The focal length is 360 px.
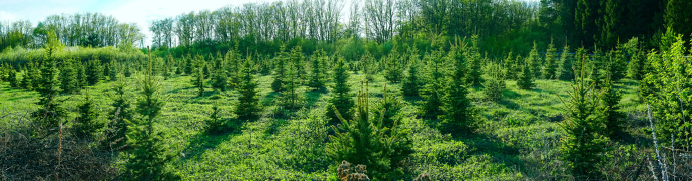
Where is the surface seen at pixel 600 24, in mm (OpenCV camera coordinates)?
(15234, -3941, 21297)

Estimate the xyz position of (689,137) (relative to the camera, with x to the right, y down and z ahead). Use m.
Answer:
(5.39, 0.74, 5.57)

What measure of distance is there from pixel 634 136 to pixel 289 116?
776cm

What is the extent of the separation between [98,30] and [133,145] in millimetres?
50203

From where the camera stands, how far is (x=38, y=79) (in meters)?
13.4

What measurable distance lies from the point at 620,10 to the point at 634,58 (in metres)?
8.44

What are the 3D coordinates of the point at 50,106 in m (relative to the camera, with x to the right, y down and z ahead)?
(-6.21, 0.33, 7.47)

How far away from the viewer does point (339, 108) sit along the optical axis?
8.55 meters

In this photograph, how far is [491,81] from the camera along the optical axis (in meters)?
10.7

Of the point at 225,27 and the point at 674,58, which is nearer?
the point at 674,58

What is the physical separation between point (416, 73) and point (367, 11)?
27.1m

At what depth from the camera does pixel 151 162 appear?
4.56 meters

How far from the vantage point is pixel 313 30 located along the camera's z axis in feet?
131

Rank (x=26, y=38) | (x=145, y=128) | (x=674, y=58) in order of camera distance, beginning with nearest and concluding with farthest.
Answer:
1. (x=145, y=128)
2. (x=674, y=58)
3. (x=26, y=38)

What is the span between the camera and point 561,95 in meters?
11.1

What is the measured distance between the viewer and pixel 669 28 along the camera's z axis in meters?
8.13

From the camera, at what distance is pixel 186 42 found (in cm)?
4397

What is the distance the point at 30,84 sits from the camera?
14.4 m

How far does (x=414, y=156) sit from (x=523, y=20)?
118ft

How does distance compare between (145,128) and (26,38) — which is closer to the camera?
(145,128)

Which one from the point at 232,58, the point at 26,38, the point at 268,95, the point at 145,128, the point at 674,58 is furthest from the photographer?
the point at 26,38

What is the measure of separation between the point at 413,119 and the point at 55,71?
9.58 meters

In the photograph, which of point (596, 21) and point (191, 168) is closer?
point (191, 168)
